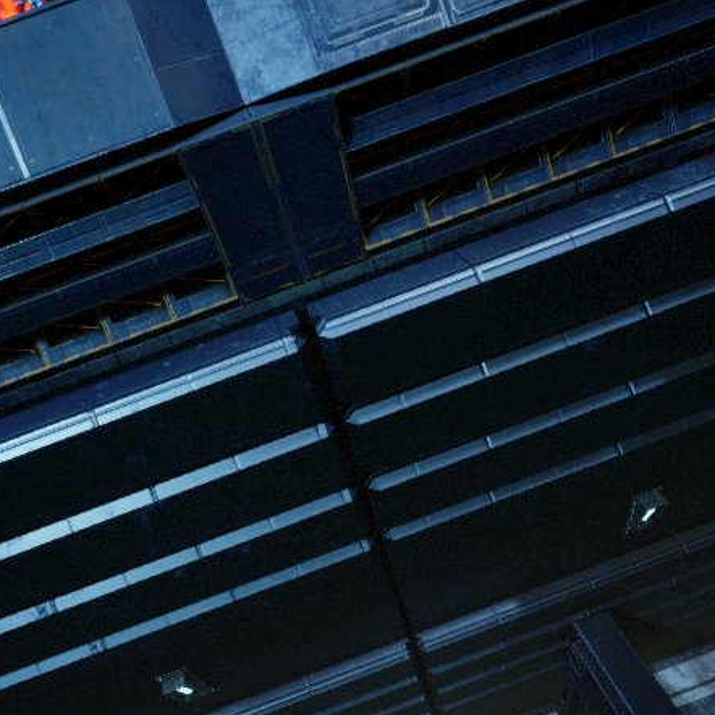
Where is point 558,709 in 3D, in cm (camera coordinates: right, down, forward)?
(428, 755, 1089)

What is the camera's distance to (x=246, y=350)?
12.4 ft

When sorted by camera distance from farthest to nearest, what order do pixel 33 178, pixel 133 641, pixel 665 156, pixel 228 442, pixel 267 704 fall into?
pixel 267 704
pixel 133 641
pixel 665 156
pixel 228 442
pixel 33 178

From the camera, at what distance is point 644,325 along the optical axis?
15.6 ft

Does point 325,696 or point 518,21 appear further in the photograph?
point 325,696

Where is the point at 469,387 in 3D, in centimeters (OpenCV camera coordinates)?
(95, 27, 454)

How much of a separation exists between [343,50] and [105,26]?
1.44 m

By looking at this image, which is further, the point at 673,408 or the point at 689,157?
the point at 673,408

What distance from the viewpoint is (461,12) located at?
11.3 ft

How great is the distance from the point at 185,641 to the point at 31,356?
376 cm

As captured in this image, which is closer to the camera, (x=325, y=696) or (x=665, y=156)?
(x=665, y=156)

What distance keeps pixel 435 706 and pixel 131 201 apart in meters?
11.1

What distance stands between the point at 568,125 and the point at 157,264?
3.07 meters

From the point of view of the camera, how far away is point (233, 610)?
5436mm

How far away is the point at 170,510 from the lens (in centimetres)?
429

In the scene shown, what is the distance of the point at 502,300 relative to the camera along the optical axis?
4.10 meters

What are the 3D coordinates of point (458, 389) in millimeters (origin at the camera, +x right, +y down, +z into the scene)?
(849, 287, 4508)

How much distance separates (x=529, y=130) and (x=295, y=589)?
488 cm

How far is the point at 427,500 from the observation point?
17.4 ft

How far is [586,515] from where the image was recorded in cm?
689

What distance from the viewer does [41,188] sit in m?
3.17

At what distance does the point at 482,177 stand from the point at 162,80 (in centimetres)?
231

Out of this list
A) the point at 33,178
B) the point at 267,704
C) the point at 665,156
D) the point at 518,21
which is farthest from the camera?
the point at 267,704
